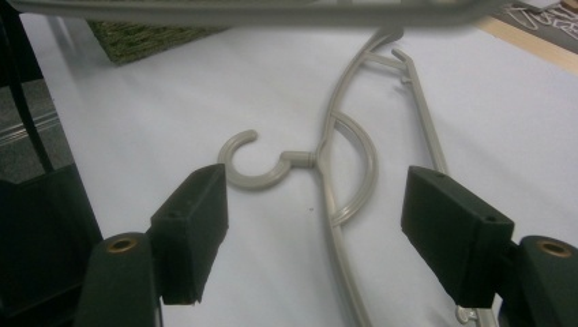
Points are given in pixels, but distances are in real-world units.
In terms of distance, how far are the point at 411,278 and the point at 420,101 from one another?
0.184m

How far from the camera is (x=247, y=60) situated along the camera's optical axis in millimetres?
348

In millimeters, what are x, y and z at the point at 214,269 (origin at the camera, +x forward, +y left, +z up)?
(204, 51, -73)

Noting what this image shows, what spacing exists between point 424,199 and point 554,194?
0.241 metres

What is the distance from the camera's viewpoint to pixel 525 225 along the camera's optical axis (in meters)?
0.229

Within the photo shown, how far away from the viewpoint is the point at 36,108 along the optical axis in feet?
3.647

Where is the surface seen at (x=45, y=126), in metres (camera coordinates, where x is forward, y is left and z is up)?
(1.062, 0.877, 0.135)

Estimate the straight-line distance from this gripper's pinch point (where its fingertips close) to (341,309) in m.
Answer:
0.120

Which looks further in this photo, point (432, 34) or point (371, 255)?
point (432, 34)

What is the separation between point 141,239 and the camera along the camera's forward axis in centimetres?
6.6

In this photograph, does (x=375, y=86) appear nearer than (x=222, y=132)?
No

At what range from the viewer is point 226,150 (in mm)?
262

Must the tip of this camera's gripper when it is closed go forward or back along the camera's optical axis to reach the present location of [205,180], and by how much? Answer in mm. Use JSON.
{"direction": "back", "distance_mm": 26}

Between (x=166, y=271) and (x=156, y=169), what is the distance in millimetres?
201

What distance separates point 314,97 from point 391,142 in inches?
3.65

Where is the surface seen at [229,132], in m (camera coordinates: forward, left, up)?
(0.280, 0.055, 0.029)

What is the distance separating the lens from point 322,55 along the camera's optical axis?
1.178 feet

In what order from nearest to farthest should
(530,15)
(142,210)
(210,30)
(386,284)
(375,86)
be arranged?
(386,284)
(142,210)
(375,86)
(210,30)
(530,15)

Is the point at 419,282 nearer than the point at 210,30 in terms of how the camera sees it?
Yes

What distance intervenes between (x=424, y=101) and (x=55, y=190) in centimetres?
36.4

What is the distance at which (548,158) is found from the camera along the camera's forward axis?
26.8cm

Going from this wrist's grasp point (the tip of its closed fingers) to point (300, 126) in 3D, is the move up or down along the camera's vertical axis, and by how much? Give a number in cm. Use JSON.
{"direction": "up", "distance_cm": 4.3}

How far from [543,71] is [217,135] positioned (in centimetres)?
38.0

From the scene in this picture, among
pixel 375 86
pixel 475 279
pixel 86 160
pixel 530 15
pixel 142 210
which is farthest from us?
pixel 530 15

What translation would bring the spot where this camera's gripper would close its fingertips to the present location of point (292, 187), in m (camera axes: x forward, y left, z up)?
(0.133, 0.006, -0.013)

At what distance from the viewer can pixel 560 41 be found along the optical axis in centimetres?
148.4

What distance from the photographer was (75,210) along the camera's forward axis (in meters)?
0.243
